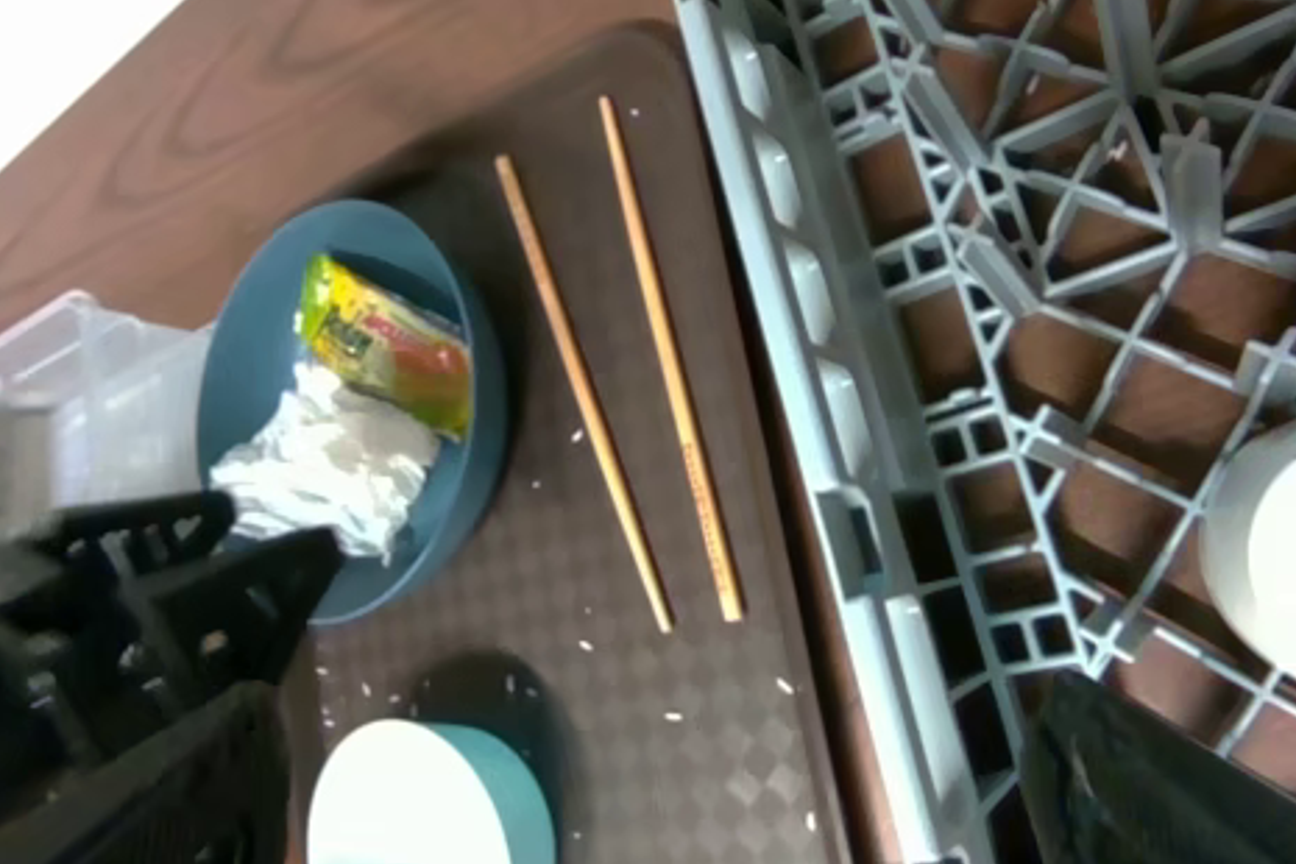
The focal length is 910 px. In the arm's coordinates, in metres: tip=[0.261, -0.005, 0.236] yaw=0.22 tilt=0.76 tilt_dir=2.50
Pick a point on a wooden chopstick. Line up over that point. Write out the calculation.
Wooden chopstick: at (606, 107)
Going straight down, the gripper lands at: (1029, 611)
Error right in the image ≈ -0.171 m
Error up in the image ≈ 0.217 m
Image right, in the arm's axes = (cos(yaw), sin(yaw)) = (cos(0.22), sin(0.22)) = (0.976, 0.218)
Image up, in the arm's axes = (-sin(yaw), cos(yaw)) = (-0.218, 0.976)
Move = error right × image right + error up × image up = -0.171 × (0.976, 0.218) + 0.217 × (-0.218, 0.976) = (-0.214, 0.175) m
New position = tip + move = (0.261, -0.005) + (-0.214, 0.175) = (0.047, 0.170) m
Length of the move = √((-0.214)² + 0.175²) = 0.276 m
Already lined up (within 0.02 m)? 0.276 ≥ 0.02, so no
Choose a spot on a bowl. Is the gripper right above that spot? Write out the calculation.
Bowl: at (433, 859)
Going straight down, the gripper lands at: (1029, 611)
Error right in the image ≈ -0.270 m
Error up in the image ≈ -0.128 m
Image right, in the arm's axes = (cos(yaw), sin(yaw)) = (cos(0.22), sin(0.22)) = (0.976, 0.218)
Image up, in the arm's axes = (-sin(yaw), cos(yaw)) = (-0.218, 0.976)
Move = error right × image right + error up × image up = -0.270 × (0.976, 0.218) + (-0.128) × (-0.218, 0.976) = (-0.236, -0.184) m
New position = tip + move = (0.261, -0.005) + (-0.236, -0.184) = (0.025, -0.189) m
Length of the move = √((-0.236)² + (-0.184)²) = 0.299 m
Lined up (within 0.02 m)? 0.299 ≥ 0.02, so no
